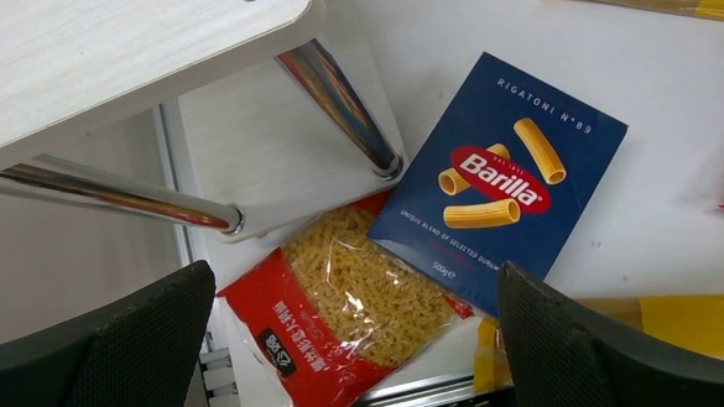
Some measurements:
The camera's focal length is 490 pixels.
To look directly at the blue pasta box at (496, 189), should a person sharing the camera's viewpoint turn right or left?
right
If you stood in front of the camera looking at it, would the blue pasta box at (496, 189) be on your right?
no
